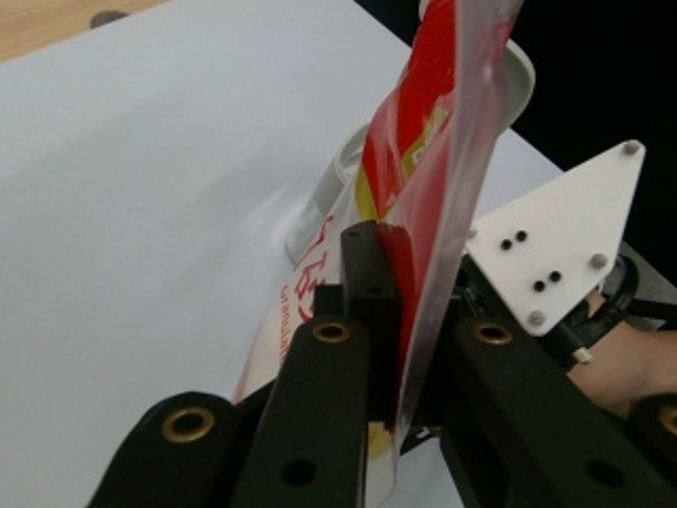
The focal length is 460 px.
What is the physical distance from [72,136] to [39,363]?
0.164 m

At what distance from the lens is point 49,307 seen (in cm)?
26.8

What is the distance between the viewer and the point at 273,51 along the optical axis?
0.450 metres

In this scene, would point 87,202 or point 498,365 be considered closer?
point 498,365

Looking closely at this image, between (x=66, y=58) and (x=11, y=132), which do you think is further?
(x=66, y=58)

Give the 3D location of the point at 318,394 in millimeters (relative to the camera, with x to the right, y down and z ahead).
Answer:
(-3, 19, 61)

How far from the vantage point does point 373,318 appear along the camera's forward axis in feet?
0.273

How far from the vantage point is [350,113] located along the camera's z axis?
449 millimetres

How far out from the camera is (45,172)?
1.003 ft

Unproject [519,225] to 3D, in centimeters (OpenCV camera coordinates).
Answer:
(7.5, -1.2, 19.0)

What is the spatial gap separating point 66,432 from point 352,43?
446 mm

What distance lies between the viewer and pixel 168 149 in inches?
13.83

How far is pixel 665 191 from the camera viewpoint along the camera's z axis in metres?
1.211

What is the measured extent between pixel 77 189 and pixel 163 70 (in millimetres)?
139

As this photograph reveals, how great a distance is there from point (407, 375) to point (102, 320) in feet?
0.818

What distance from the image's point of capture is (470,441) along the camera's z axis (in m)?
0.073

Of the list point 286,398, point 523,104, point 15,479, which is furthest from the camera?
point 523,104

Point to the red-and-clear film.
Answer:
(424, 180)
